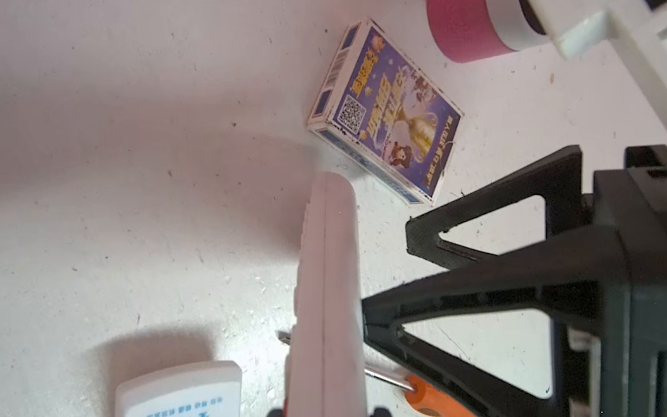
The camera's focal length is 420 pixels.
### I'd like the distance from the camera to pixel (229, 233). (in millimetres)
197 mm.

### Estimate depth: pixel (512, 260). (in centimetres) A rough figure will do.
12 cm.

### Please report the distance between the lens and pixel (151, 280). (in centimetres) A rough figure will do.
18 cm.

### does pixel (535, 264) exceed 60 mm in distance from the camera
Yes.

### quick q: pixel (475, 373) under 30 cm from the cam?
Yes.

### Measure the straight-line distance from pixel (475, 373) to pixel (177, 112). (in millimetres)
147 mm.

